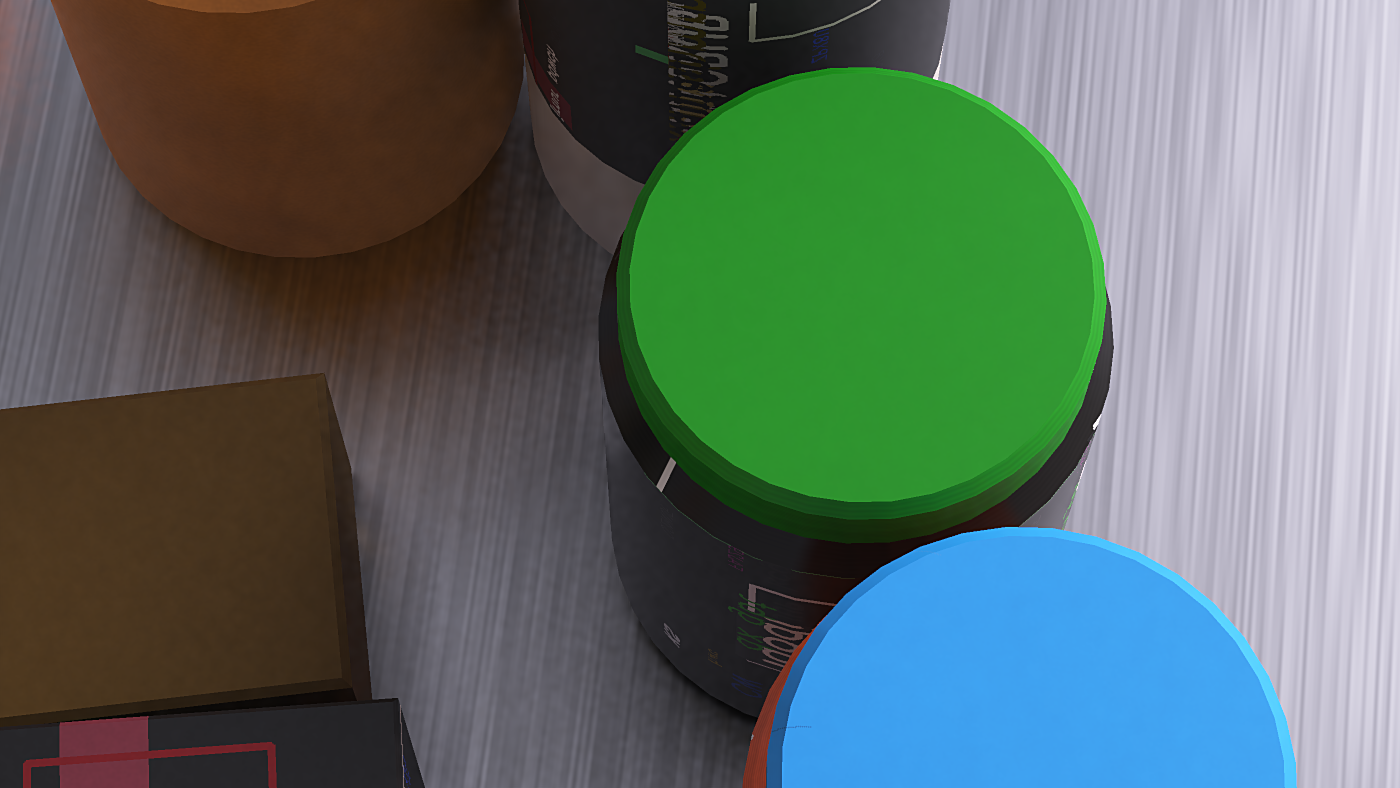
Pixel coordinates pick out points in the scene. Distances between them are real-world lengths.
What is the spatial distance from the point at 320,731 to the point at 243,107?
0.11 metres

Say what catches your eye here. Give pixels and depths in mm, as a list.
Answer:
- jar [838, 357]: 499 mm

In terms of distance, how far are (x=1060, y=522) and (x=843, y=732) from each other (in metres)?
0.09

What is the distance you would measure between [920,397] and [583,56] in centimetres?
9.8

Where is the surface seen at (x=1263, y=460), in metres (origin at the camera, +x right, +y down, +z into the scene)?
(0.103, 0.012, 0.615)

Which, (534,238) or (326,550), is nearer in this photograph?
(326,550)

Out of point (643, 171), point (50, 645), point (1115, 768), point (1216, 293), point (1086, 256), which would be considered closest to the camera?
point (1115, 768)

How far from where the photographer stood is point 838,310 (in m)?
0.50

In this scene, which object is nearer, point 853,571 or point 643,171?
point 853,571

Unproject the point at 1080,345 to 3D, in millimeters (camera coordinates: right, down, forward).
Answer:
(56, -7, 500)

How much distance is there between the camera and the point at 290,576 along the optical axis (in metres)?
0.55

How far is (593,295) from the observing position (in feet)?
2.05

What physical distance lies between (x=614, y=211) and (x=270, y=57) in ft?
0.27

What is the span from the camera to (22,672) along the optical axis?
0.55 meters

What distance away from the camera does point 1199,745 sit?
464 mm

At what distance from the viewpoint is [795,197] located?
1.667 feet

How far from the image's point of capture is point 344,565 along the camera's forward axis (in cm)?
56.3

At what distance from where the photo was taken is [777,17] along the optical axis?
0.53 meters
